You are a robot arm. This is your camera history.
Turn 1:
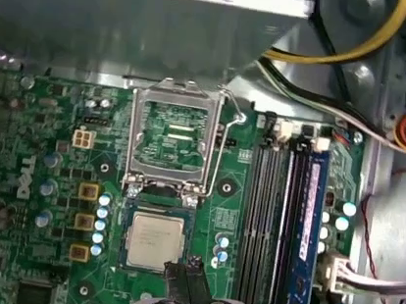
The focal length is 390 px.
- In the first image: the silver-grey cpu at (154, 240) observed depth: 230 mm
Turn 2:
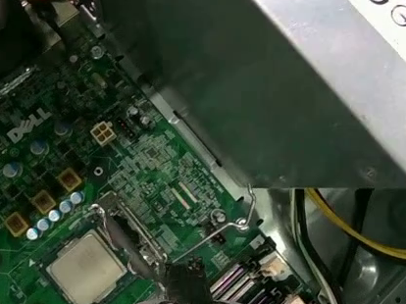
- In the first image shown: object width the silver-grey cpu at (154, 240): 34 mm
